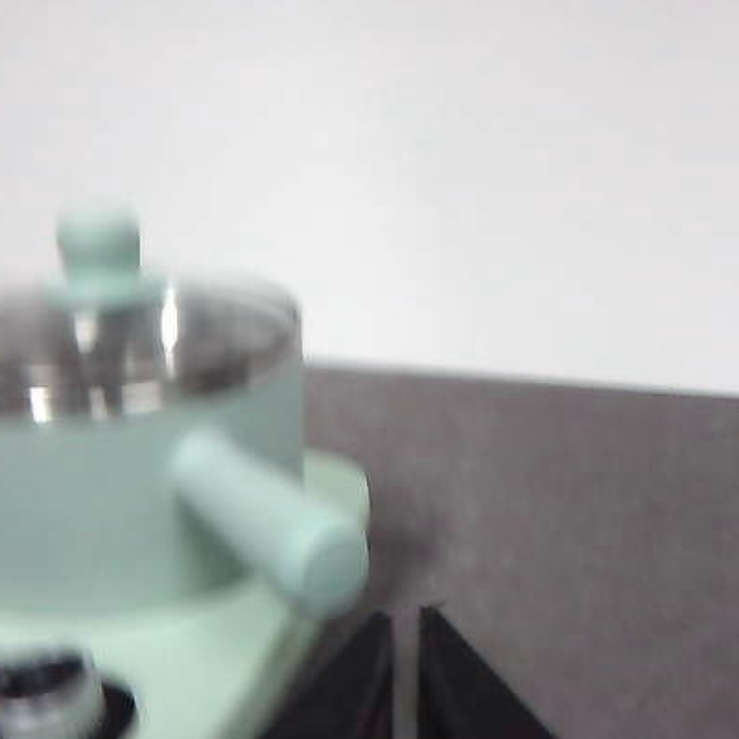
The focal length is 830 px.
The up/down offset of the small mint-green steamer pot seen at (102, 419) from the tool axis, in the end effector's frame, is 2.3 cm down.
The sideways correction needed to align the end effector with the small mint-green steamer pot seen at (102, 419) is 10.2 cm to the left.
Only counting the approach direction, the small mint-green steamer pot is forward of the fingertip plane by 16.1 cm.
